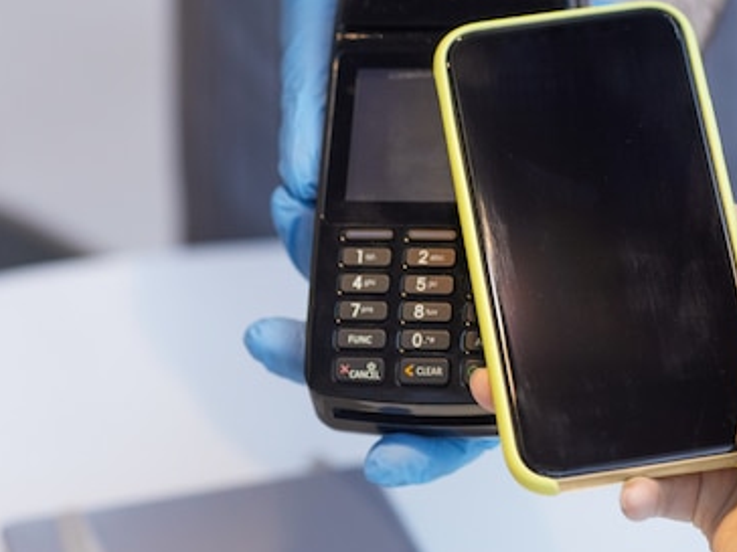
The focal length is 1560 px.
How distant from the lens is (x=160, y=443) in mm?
712

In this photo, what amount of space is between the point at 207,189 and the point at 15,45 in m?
0.76

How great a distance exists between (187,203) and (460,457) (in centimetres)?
65

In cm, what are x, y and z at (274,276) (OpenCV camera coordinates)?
(-5, 0, 81)

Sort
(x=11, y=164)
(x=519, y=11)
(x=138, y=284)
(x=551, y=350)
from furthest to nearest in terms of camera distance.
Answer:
(x=11, y=164), (x=138, y=284), (x=519, y=11), (x=551, y=350)

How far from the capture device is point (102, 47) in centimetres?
181

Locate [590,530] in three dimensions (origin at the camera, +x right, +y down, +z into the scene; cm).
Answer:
(9, 11, 65)

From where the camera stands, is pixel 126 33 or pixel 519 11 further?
pixel 126 33

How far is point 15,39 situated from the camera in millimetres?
1809

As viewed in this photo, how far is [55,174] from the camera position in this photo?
1745 mm

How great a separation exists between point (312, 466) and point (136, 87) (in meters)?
1.16

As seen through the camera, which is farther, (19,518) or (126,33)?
(126,33)

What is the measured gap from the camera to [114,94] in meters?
1.78

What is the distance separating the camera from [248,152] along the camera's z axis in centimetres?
110

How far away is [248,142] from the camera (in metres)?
1.10

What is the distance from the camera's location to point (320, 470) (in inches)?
26.8

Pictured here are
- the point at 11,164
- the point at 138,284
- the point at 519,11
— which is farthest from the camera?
the point at 11,164

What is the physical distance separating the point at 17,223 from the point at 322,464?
1.09 m

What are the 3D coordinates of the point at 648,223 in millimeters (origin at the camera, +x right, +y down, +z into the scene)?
(90, -17, 501)

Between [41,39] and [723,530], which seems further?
[41,39]

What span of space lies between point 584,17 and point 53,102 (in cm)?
134

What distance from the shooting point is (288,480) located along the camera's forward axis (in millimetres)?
667

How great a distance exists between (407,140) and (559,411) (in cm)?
14
